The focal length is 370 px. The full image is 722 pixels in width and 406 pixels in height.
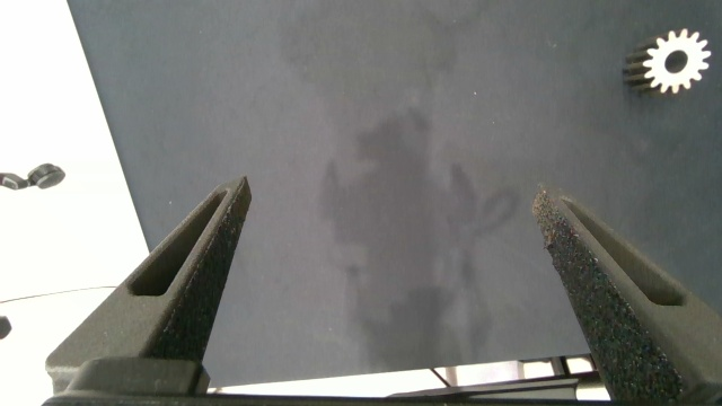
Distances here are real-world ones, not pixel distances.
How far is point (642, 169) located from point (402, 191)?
0.643 feet

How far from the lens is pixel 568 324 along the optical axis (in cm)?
33.2

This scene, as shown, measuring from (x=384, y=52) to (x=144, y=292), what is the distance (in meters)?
0.264

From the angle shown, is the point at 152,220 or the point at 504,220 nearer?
the point at 504,220

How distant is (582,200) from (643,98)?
0.293 ft

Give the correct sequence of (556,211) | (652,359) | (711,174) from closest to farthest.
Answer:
1. (652,359)
2. (556,211)
3. (711,174)

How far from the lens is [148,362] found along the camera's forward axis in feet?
0.205

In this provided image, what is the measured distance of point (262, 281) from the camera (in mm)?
352

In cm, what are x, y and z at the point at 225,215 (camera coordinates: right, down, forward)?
(-3.8, 0.4, 10.2)

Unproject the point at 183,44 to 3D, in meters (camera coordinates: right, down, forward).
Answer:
(-0.149, -0.133, 0.305)

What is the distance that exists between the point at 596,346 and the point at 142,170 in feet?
1.189

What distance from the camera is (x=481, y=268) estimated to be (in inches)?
12.93

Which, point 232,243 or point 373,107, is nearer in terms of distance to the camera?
point 232,243

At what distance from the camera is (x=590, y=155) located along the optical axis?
0.975ft

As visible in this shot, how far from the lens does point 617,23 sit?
0.273m

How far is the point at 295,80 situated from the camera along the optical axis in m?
0.304

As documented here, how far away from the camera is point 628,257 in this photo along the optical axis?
92 millimetres

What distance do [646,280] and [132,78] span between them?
0.374 metres

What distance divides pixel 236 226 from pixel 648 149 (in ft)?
1.074

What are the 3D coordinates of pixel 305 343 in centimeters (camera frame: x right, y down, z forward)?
(-5.5, 14.0, 36.3)

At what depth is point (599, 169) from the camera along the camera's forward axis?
11.78 inches

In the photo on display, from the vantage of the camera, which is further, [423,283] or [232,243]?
[423,283]

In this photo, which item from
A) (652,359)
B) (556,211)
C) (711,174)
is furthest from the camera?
(711,174)
